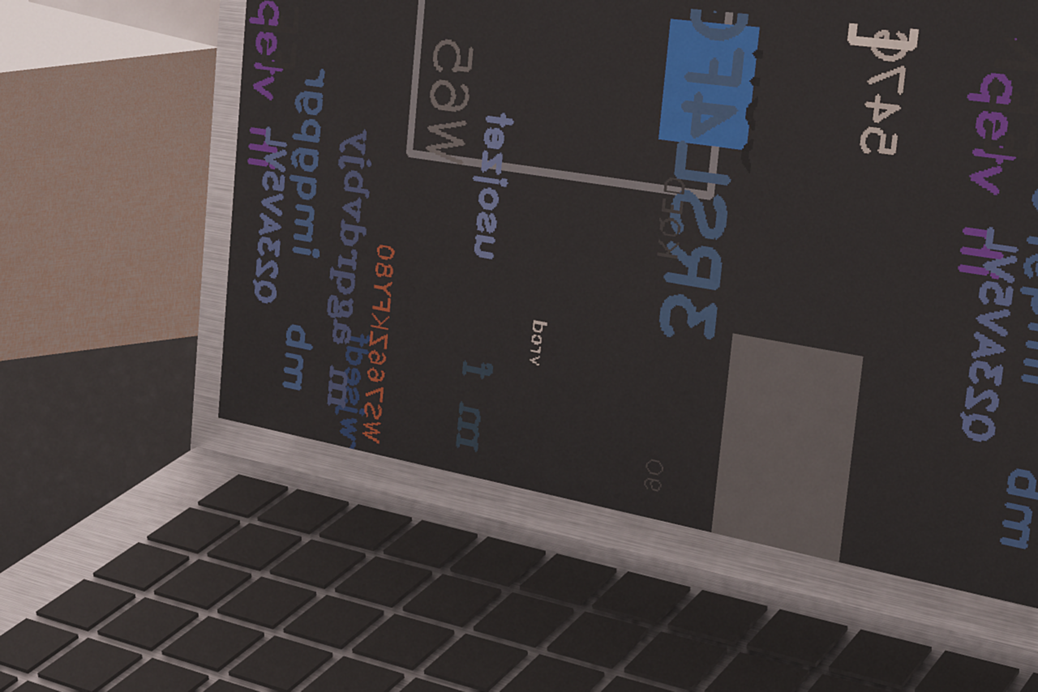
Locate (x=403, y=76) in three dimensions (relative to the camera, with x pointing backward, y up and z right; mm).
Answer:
(-511, 65, -28)

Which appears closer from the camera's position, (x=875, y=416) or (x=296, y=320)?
(x=875, y=416)

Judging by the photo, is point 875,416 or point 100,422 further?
point 100,422

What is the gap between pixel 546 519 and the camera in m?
0.50

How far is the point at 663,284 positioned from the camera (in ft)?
1.57

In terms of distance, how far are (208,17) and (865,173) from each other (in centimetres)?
399.9

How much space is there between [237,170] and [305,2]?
47 mm

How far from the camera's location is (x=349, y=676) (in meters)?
0.45

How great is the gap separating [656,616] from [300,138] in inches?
6.09

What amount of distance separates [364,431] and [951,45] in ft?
0.58

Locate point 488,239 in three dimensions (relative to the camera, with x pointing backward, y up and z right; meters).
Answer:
(-0.503, 0.025, -0.007)

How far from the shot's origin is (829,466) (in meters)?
0.46

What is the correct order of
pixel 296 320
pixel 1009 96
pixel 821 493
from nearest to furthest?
pixel 1009 96 → pixel 821 493 → pixel 296 320

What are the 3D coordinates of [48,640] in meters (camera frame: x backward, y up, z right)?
(-0.472, -0.066, -0.105)

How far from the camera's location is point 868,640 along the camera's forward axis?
44.7 cm

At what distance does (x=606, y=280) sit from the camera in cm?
48.6

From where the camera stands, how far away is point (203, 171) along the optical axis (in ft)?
11.95

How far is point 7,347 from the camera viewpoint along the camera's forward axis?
3008mm

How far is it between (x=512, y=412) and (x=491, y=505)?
0.078 ft

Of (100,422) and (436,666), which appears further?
(100,422)

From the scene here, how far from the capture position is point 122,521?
52.3 centimetres

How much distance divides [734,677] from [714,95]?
0.13 metres

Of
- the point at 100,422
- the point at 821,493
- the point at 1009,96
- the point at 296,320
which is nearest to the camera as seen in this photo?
the point at 1009,96
